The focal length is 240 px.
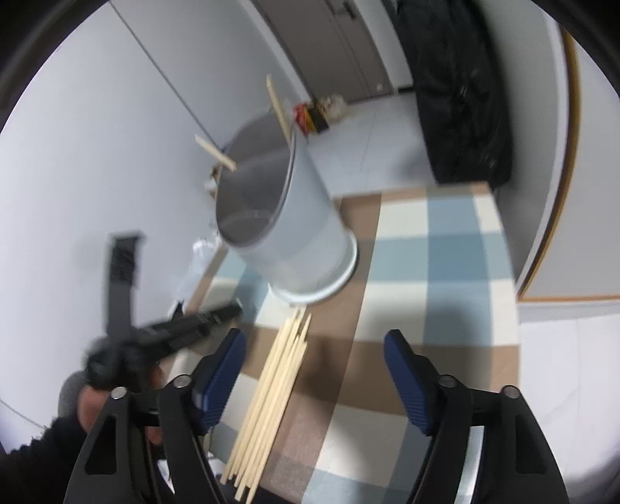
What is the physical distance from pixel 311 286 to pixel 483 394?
0.19 meters

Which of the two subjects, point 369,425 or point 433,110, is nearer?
point 369,425

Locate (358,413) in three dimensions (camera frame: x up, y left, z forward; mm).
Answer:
(-118, -34, 169)

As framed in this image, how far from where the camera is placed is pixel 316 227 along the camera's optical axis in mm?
202

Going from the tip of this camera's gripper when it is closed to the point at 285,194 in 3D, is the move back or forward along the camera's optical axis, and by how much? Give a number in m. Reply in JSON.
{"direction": "forward", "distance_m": 0.038}

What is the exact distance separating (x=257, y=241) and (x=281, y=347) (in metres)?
0.12

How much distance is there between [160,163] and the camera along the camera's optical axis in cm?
88.5

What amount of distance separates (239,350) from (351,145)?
152.3cm

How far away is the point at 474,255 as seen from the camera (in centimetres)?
20.3

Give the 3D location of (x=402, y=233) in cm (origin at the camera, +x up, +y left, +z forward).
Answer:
(4.2, -10.0, 26.4)

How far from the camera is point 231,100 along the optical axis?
124.9cm

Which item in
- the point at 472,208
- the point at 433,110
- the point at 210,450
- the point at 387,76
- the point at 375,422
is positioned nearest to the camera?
the point at 375,422

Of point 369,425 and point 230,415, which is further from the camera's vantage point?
point 230,415

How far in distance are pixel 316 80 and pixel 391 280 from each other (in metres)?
2.50

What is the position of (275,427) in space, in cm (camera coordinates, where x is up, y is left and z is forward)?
(-14.8, 3.8, 18.7)

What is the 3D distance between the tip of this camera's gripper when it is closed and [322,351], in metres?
0.10

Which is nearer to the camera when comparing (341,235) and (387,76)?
(341,235)

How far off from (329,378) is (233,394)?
115 mm

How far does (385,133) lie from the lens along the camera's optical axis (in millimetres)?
1299

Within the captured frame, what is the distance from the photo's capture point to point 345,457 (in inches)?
5.84

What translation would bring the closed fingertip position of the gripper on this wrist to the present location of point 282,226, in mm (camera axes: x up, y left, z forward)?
(69, 27, 50)

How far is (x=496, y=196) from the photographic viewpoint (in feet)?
1.44

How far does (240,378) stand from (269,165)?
0.724ft

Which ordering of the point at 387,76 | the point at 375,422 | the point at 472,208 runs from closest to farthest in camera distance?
the point at 375,422 → the point at 472,208 → the point at 387,76

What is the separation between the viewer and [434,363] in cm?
16.7

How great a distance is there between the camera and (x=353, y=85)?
181.1cm

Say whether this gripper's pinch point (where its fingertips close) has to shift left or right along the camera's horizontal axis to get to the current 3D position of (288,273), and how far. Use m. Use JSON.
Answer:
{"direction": "left", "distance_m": 0.027}
